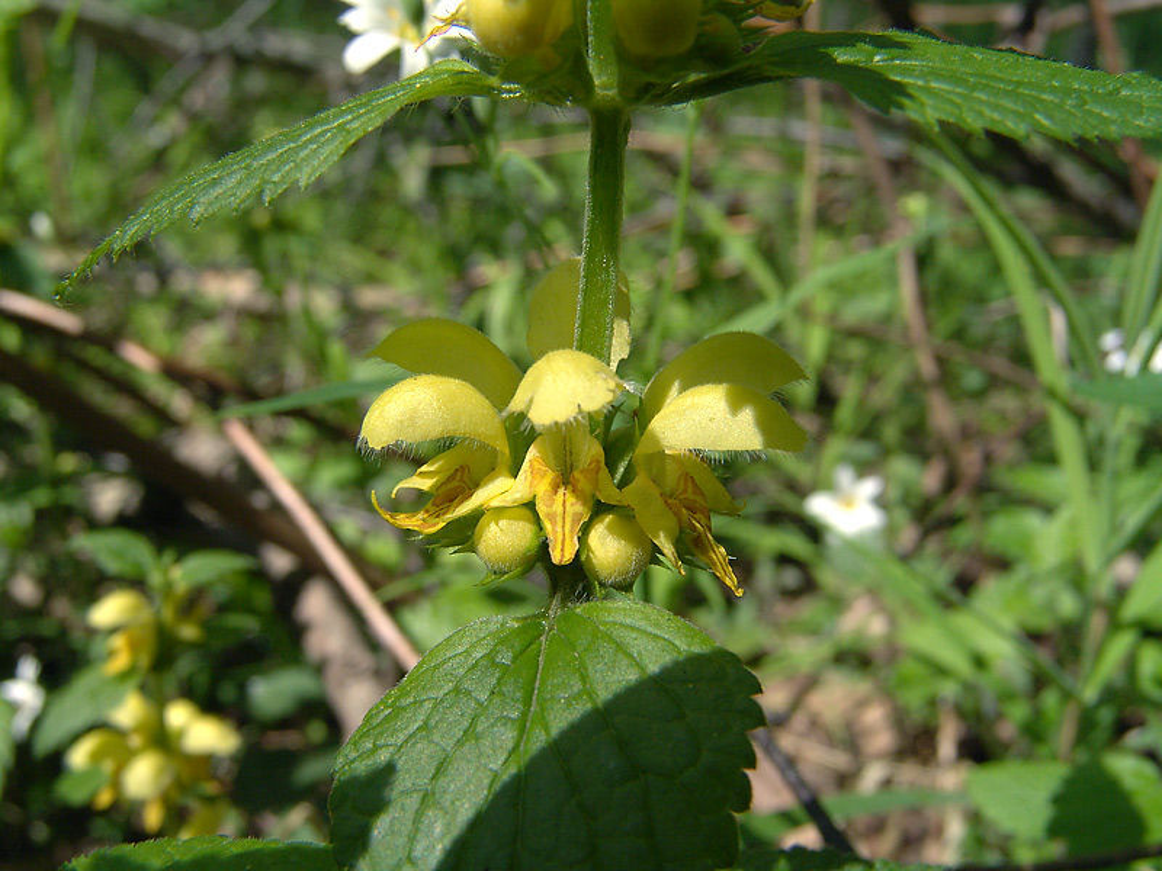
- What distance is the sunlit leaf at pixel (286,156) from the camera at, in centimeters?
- around 10.6 centimeters
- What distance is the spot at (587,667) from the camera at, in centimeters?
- around 10.9 centimeters
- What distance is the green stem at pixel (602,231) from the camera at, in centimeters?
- around 11.4 centimeters
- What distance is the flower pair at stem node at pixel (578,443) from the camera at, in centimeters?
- around 11.8 centimeters
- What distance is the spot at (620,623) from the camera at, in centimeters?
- around 11.2 centimeters
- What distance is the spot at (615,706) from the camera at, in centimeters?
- around 10.6 centimeters
